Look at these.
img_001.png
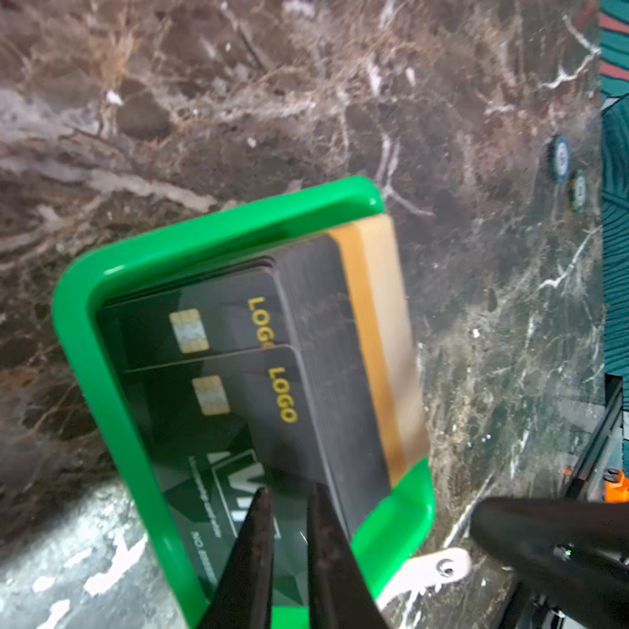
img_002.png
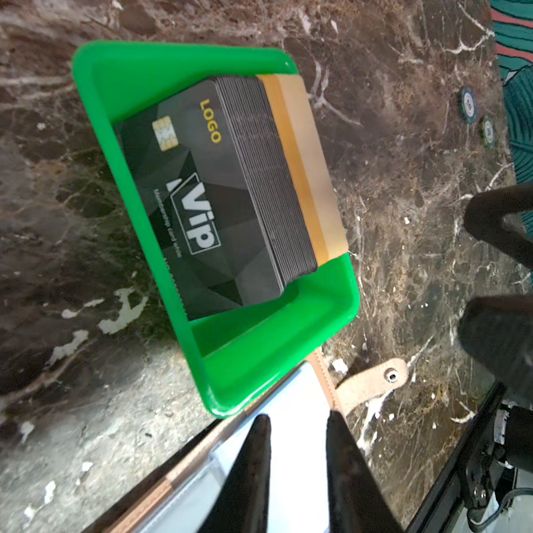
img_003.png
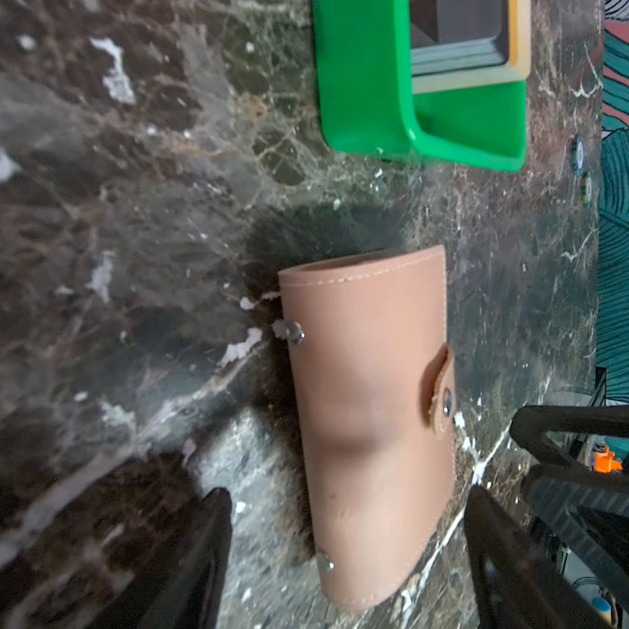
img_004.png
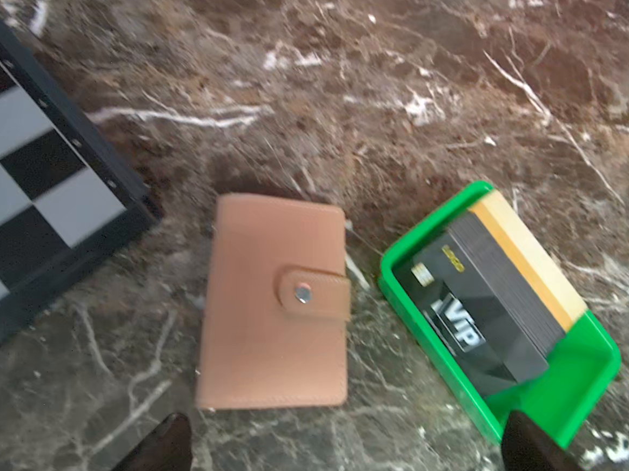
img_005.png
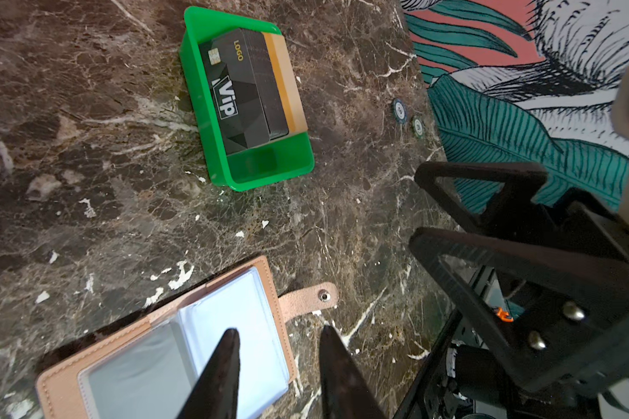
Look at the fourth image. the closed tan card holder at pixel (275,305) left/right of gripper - Left
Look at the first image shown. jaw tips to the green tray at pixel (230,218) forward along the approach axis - 0.02m
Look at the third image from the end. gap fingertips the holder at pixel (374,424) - 0.02m
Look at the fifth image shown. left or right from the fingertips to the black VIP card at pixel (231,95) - Left
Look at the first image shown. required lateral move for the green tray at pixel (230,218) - Left
